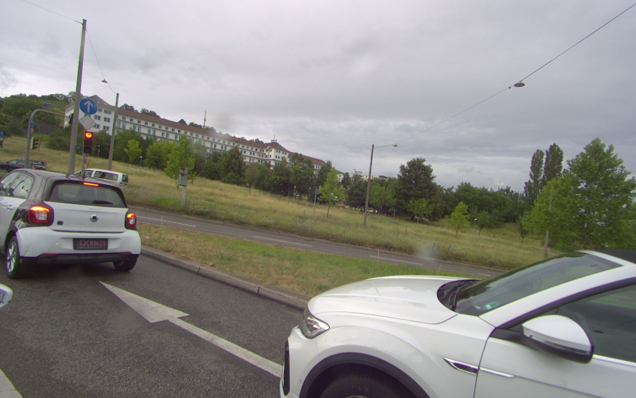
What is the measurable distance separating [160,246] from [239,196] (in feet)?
158

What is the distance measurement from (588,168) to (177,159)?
43.2 meters

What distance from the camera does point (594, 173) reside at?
25415 mm

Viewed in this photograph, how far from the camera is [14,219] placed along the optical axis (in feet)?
15.3

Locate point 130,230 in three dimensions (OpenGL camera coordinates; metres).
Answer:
(-3.20, -0.37, -5.55)

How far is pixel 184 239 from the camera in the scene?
33.7 ft

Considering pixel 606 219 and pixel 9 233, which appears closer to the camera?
pixel 9 233

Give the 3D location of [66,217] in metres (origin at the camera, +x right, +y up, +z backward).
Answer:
(-3.69, -0.13, -4.76)

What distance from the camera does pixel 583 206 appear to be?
2580cm

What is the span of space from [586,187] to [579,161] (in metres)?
2.95

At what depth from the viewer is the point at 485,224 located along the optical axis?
69702mm

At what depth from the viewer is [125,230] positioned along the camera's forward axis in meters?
5.43

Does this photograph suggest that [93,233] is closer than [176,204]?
Yes

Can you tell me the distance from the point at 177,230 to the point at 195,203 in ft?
31.7

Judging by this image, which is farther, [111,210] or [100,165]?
[100,165]

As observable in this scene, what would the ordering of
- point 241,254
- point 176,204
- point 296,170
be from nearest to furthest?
1. point 241,254
2. point 176,204
3. point 296,170

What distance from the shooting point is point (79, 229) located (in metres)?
4.86

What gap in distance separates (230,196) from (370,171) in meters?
23.3

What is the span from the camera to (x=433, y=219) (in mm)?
75194

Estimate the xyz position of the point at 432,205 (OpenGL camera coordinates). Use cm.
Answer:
(2381, 59, -6896)

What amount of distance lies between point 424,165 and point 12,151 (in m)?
79.7

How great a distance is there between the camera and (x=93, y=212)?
5006 mm

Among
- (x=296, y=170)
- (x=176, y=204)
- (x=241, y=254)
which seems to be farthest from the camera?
(x=296, y=170)
